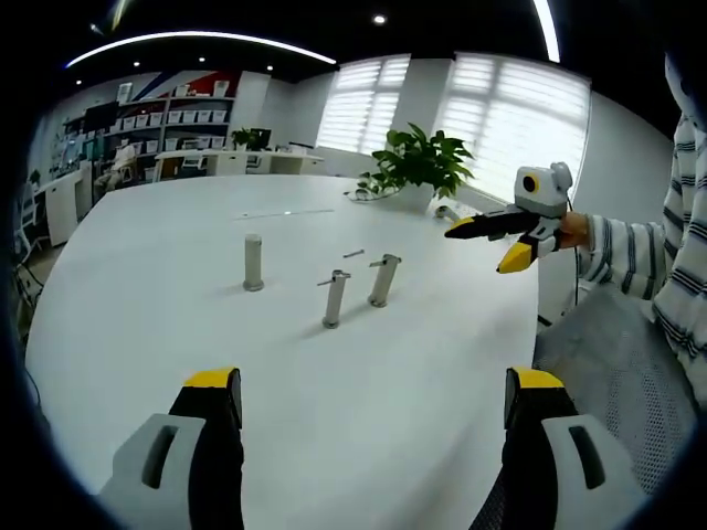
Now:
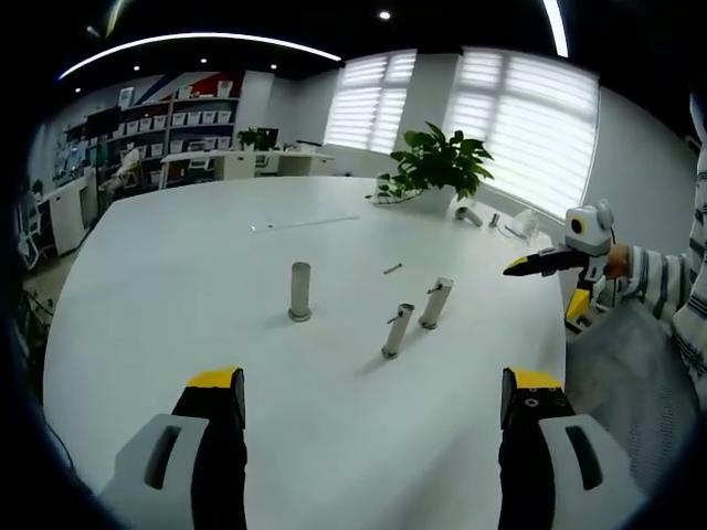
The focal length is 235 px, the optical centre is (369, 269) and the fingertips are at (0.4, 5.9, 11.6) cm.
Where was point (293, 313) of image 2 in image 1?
[247, 284]
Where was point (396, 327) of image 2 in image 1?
[332, 295]
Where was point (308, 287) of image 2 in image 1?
[260, 261]
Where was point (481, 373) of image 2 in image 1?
[429, 348]
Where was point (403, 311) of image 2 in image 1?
[337, 277]
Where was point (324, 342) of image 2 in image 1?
[269, 309]
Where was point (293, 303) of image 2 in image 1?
[247, 275]
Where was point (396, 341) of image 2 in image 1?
[334, 310]
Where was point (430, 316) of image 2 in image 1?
[378, 294]
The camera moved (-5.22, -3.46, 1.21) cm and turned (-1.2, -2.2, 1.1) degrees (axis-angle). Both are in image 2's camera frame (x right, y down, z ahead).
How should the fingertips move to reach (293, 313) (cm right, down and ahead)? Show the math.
Match in image 1: (247, 284)
Lens distortion: too large to triangulate
Estimated depth ~ 25.0 cm
Right of the camera ~ -8.5 cm
Down from the camera ~ 4.9 cm
Offset = (right, down, depth) - fingertips = (-8.5, 4.9, 25.0) - (0.4, 5.9, 11.6) = (-8.9, -1.0, 13.4) cm
Would the fingertips close on that exact spot? no
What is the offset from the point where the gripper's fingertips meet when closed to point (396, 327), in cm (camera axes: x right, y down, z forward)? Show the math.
Match in image 1: (332, 295)
Lens distortion: small
With the camera's turn undone = (332, 295) rotated by (1.2, 2.2, -1.1) degrees = (342, 291)
Shift in x = 342 - 396 = -54 px
Pixels from centre = 342 - 369 = -27 px
Depth = (focal length * move right - pixels from centre * move ahead) / shift = (235 * (-5.22) - (-27) * 1.21) / (-54) = (-1226.7 - (-32.67)) / (-54) = -1194.03 / (-54) = 22.1 cm
Right of the camera = (x - centre x) * depth / focal length = (396 - 369) * 22.1 / 235 = 2.5 cm
Down from the camera = (y - centre y) * depth / focal length = (327 - 269) * 22.1 / 235 = 5.5 cm
Offset = (right, down, depth) - fingertips = (2.5, 5.5, 22.1) - (0.4, 5.9, 11.6) = (2.1, -0.4, 10.5) cm
Would the fingertips close on that exact spot? no
